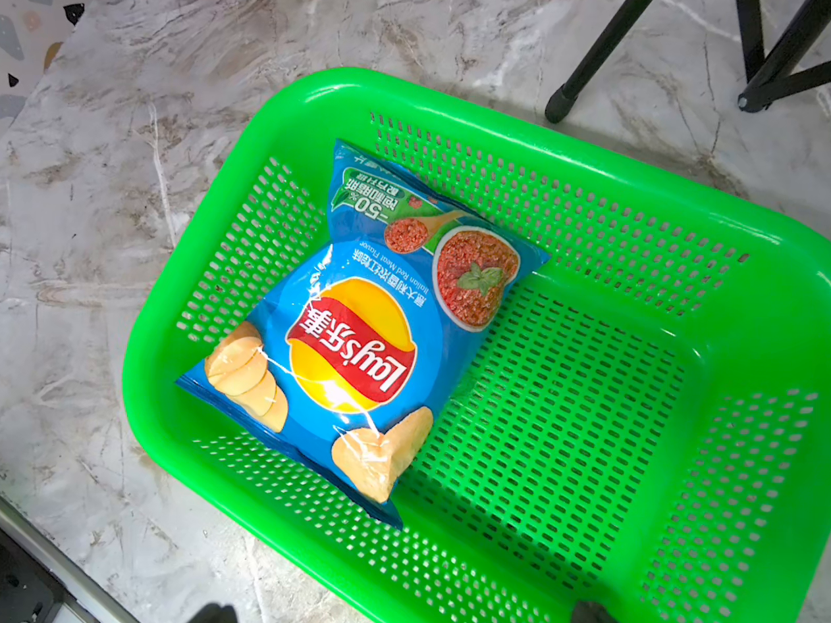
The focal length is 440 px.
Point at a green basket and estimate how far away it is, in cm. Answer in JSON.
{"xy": [630, 472], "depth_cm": 29.9}
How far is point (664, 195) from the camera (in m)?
0.241
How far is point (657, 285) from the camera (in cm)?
28.7
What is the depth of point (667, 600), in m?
0.248
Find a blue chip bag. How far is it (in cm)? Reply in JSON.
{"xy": [336, 373], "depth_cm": 26.6}
